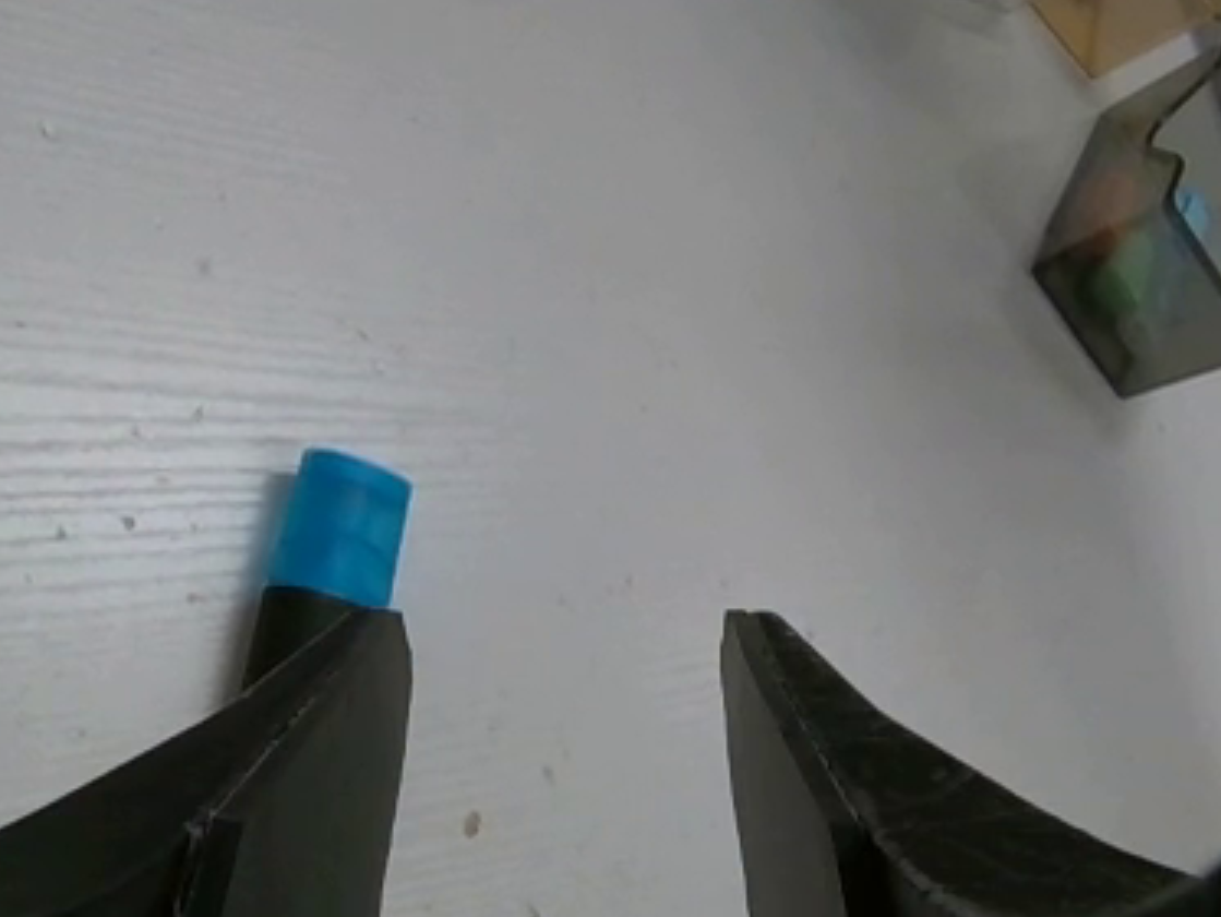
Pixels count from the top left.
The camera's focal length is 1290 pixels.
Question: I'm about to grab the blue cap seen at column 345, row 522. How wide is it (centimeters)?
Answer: Approx. 2.5 cm.

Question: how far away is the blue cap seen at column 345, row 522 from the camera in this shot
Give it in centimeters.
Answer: Approx. 26.8 cm.

